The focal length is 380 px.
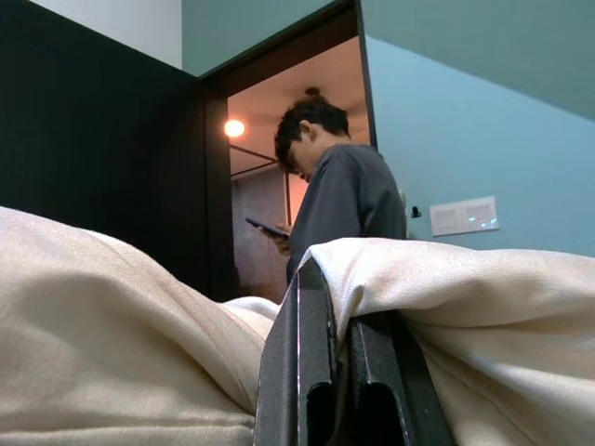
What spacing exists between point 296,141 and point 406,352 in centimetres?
102.8

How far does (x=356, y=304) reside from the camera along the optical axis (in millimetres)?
78

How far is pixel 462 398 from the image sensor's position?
0.255ft

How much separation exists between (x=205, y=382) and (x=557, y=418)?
0.07 m

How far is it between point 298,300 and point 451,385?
0.122 ft

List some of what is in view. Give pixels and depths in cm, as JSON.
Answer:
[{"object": "person", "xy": [339, 199], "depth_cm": 90.1}, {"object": "cream cloth", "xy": [465, 280], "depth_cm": 7.5}]

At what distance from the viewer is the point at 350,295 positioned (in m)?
0.08

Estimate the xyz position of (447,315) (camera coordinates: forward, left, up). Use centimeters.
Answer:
(7.8, -3.1, -2.0)

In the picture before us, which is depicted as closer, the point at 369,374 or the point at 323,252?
the point at 369,374

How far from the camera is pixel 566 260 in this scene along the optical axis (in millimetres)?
82

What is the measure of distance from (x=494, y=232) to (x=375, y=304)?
111.0 cm

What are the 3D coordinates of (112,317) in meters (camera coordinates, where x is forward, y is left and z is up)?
(0.076, 0.037, -0.020)

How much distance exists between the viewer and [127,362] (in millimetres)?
75

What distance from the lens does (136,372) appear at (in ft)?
0.25

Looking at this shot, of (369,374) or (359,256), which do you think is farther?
(359,256)

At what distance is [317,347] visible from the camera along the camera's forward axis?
0.226 feet

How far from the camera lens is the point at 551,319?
0.07 metres
